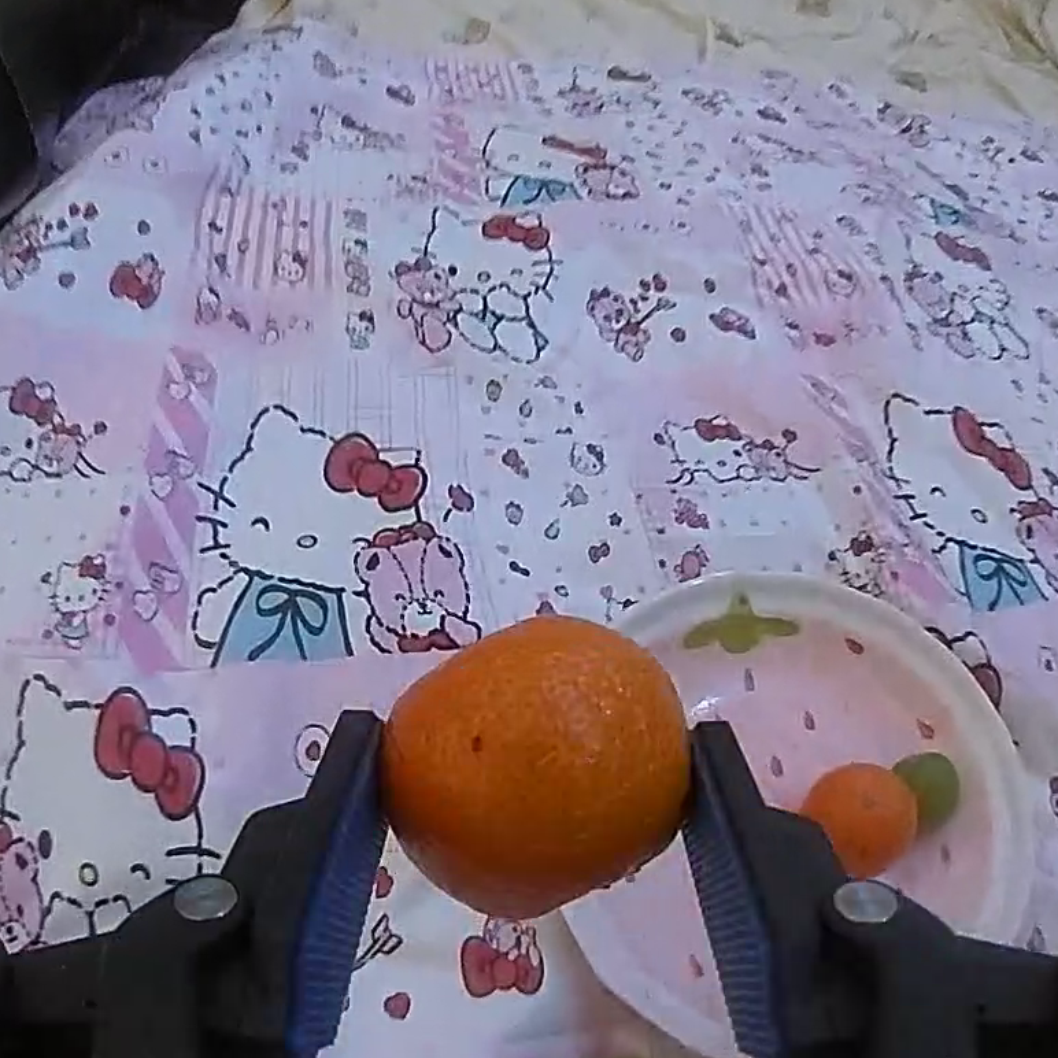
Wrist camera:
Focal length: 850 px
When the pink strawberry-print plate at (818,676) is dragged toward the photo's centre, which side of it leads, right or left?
left

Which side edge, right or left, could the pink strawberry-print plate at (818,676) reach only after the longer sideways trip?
left

